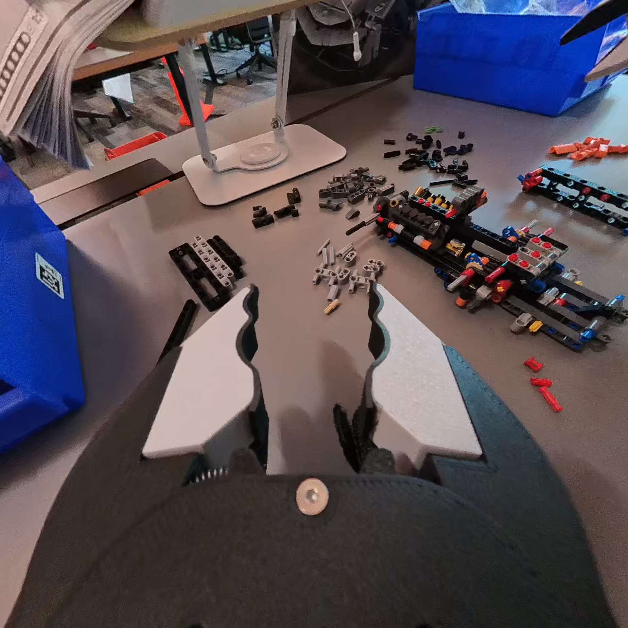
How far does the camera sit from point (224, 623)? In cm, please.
3.6 centimetres
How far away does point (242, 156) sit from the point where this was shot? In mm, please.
394 millimetres
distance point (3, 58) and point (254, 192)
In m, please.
0.224 metres
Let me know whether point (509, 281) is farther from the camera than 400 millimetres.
No
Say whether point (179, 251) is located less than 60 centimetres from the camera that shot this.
Yes
